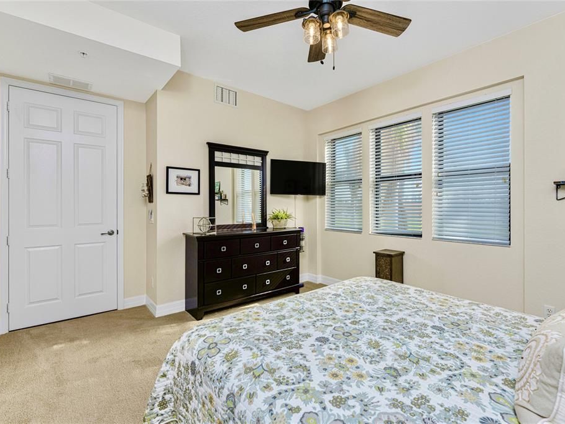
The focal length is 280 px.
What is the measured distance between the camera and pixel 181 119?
11.6 ft

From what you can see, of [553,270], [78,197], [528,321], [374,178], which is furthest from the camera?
[374,178]

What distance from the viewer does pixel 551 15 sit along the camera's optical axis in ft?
7.74

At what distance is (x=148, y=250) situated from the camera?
12.1 feet

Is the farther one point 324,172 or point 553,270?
point 324,172

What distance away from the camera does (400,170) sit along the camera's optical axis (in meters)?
3.63

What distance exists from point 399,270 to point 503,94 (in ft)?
7.20

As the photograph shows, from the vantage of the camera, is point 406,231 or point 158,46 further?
point 406,231

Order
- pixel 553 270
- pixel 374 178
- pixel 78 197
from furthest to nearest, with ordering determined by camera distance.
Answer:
pixel 374 178
pixel 78 197
pixel 553 270

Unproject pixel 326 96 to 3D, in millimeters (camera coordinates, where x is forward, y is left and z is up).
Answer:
(4245, -686, 1782)

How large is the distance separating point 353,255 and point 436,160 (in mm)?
1729

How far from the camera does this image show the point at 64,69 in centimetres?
281

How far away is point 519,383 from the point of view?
2.84ft

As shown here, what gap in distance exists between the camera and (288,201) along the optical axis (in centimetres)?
469

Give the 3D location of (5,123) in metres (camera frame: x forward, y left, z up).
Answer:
(2.92, 2.79, 0.90)

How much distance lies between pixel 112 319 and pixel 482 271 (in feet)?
13.4

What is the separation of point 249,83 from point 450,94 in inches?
99.4

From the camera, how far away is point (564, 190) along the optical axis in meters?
2.33

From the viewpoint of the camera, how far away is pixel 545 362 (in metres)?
0.81

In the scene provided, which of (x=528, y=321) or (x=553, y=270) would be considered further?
(x=553, y=270)

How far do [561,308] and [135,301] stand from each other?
4.54 meters

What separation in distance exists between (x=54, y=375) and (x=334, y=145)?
13.9ft

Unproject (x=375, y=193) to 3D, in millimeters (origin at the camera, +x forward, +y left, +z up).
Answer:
(3937, -1344, 273)
